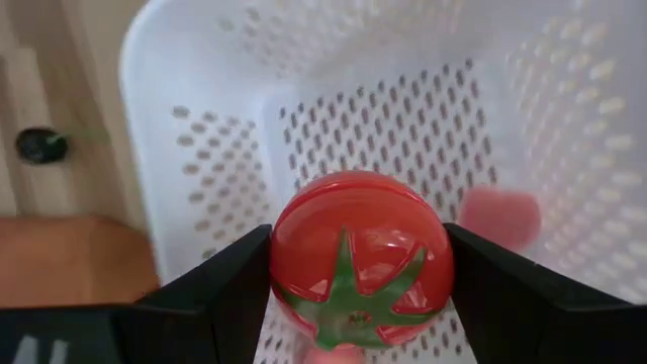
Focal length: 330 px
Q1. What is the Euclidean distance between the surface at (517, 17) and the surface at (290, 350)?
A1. 0.176 meters

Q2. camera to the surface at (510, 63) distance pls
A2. 0.141 meters

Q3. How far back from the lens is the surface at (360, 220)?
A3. 0.084 meters

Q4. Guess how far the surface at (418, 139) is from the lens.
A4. 0.165 meters

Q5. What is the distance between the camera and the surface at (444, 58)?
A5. 0.159 meters

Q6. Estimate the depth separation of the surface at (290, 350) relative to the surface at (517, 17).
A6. 0.042 meters

